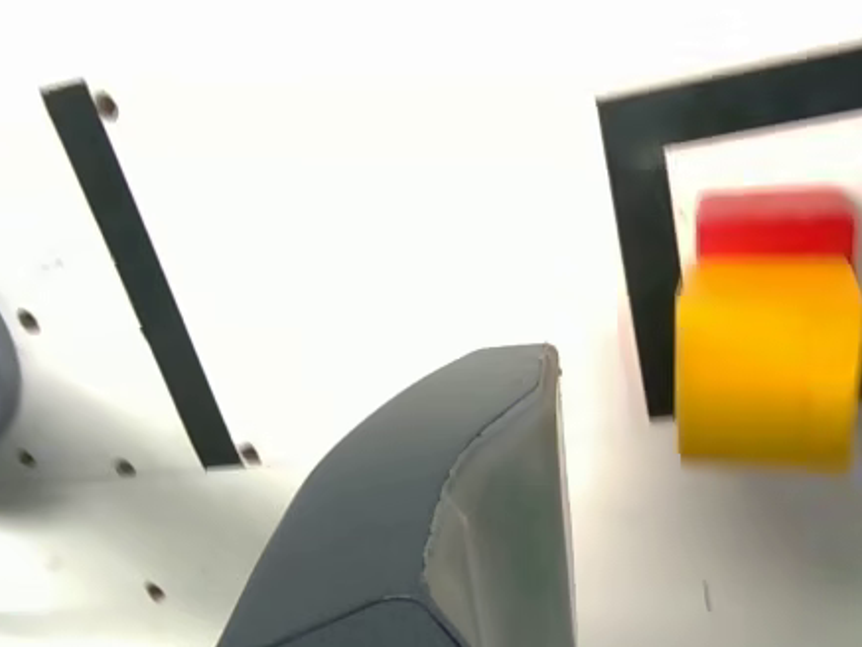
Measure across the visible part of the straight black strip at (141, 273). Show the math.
Physical size ~ 14.8 cm
Edge pixels: (62, 86), (222, 466)
Size in pixels = sqrt((222 - 62)**2 + (466 - 86)**2) = 412 px
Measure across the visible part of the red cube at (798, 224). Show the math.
Physical size ~ 3.9 cm
Edge pixels: (697, 224), (857, 224)
Size in pixels = 857 - 697 = 160 px
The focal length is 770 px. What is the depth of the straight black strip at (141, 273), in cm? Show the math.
Distance = focal length * physical size / size in pixels = 770 * 14.8 / 412 = 27.7 cm
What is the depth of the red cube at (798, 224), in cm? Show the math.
Distance = focal length * physical size / size in pixels = 770 * 3.9 / 160 = 18.8 cm
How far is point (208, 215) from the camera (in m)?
0.272
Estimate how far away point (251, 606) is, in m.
0.078
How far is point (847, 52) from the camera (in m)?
0.210
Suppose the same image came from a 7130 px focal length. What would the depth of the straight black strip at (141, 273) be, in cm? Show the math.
Distance = focal length * physical size / size in pixels = 7130 * 14.8 / 412 = 256.1 cm
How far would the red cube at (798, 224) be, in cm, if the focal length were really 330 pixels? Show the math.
Distance = focal length * physical size / size in pixels = 330 * 3.9 / 160 = 8.0 cm
